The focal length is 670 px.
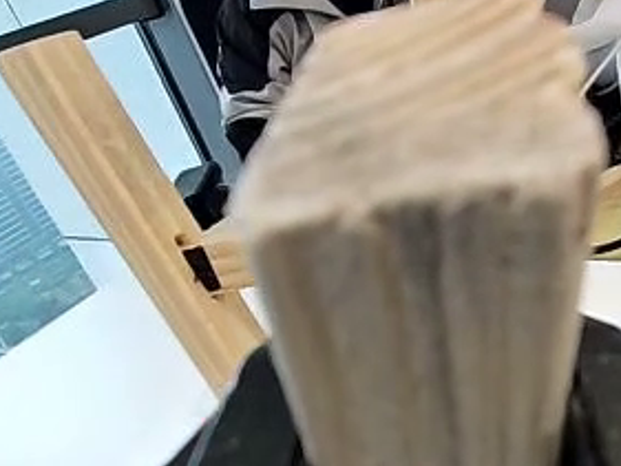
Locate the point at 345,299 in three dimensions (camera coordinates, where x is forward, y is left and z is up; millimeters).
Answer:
(59, -3, -6)

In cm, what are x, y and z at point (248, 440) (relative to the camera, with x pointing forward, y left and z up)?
(6.7, 0.6, -2.0)

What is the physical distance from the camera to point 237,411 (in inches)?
2.77

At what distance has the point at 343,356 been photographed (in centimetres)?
6.0

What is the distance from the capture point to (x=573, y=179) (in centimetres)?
5.4

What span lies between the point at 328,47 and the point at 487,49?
1.8cm

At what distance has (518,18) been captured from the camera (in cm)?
7.2

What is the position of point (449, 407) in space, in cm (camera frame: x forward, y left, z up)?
(6.0, -1.3, -1.6)

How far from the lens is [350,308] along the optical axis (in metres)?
0.059

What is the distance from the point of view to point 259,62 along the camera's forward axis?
111.6 centimetres

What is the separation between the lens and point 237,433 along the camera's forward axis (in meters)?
0.068

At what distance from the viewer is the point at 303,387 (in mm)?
62

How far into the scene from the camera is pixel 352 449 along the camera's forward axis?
0.209 feet
